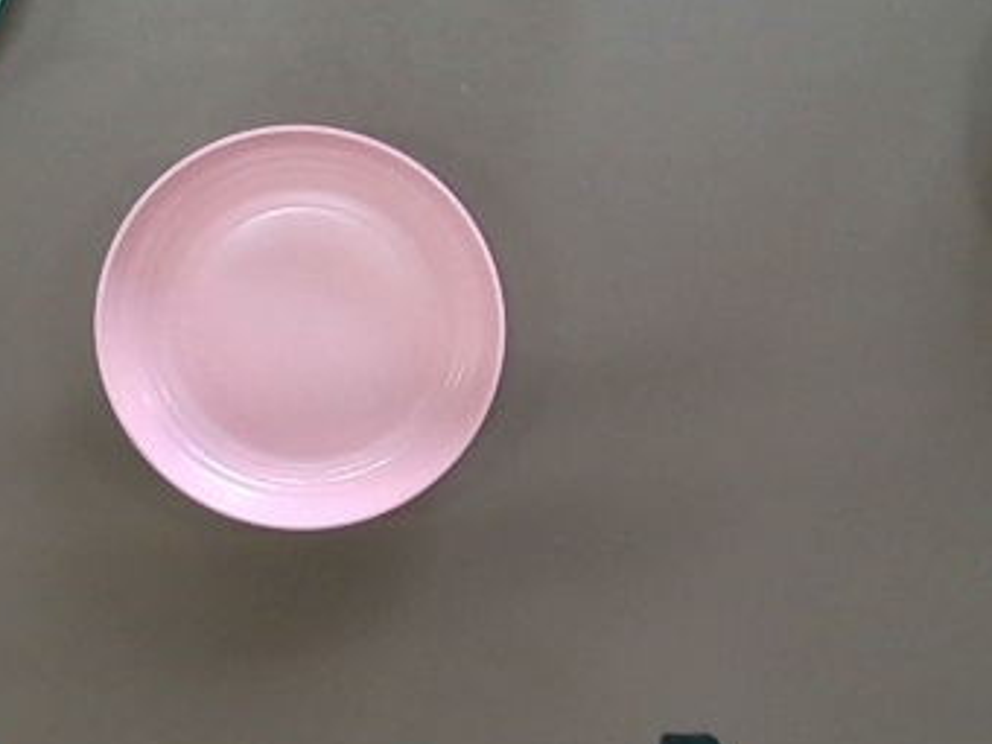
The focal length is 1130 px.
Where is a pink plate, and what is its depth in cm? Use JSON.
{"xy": [296, 328], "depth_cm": 56.6}
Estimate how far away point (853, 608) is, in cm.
59.2
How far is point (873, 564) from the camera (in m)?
0.589
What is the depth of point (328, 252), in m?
0.560
